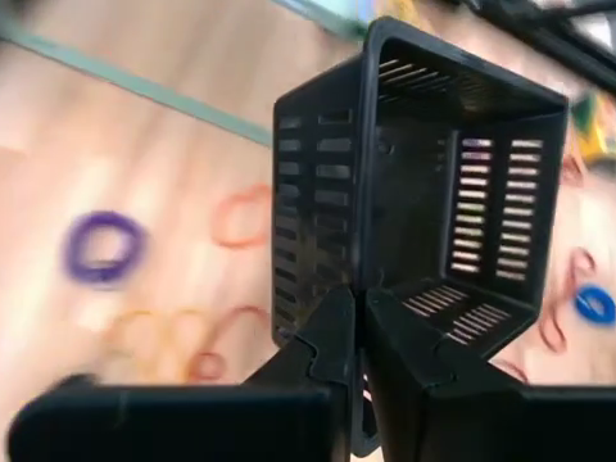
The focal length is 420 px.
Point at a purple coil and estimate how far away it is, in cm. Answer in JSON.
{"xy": [104, 271], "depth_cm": 29.0}
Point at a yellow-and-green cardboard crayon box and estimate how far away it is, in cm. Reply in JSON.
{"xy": [597, 119], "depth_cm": 55.3}
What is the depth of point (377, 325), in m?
0.081
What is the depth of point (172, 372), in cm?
28.7
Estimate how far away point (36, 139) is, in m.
0.302
